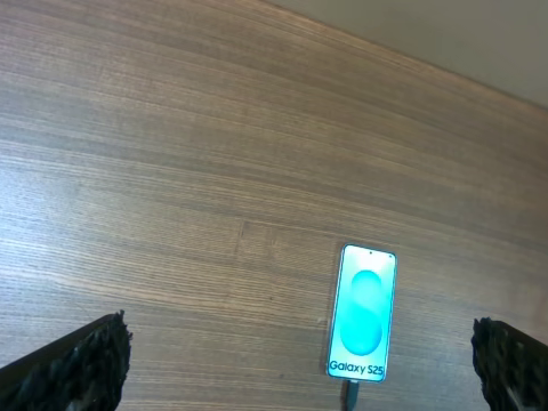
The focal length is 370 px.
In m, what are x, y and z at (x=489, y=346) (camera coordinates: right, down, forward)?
(0.055, 0.036, 0.089)

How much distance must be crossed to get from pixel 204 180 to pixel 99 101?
0.136m

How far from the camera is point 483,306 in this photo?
1.497 ft

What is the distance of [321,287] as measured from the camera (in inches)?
16.37

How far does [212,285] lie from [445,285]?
11.31 inches

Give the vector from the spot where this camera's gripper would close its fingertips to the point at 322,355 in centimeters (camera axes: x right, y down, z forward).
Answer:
(4.5, 13.0, 30.5)

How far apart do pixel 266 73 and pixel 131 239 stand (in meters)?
0.247

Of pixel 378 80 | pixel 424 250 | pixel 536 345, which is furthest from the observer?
pixel 378 80

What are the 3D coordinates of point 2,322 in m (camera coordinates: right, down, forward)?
(-0.238, 0.103, 0.347)

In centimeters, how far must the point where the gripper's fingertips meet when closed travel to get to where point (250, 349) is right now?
31.4

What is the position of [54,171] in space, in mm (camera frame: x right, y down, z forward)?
(-214, -33, 383)

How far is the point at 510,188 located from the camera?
0.506m

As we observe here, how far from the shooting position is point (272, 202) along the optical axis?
424 millimetres

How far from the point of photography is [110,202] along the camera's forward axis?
38.7cm

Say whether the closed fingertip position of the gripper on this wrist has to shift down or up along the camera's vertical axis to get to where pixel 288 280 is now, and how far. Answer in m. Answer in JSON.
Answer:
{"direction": "down", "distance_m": 0.049}

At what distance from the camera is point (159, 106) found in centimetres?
41.9

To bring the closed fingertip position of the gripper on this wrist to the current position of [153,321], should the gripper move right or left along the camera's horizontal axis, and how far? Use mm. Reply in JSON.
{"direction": "left", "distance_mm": 125}

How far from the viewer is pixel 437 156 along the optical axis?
0.488 m

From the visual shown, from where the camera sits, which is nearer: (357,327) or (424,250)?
(357,327)

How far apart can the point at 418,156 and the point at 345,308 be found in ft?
0.740

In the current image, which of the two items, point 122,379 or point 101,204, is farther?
point 101,204

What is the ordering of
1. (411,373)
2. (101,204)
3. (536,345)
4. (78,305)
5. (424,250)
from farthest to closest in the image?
(424,250) > (411,373) > (101,204) > (78,305) > (536,345)

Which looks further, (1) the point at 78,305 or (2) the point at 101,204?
(2) the point at 101,204

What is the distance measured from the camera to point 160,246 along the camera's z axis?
0.389 meters

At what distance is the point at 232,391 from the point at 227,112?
30.0 centimetres

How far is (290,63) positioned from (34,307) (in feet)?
1.240

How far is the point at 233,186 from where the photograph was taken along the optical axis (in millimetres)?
418
